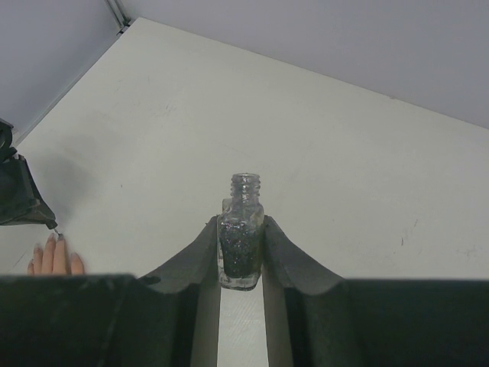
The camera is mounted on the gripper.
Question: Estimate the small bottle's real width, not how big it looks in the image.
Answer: 2 cm.

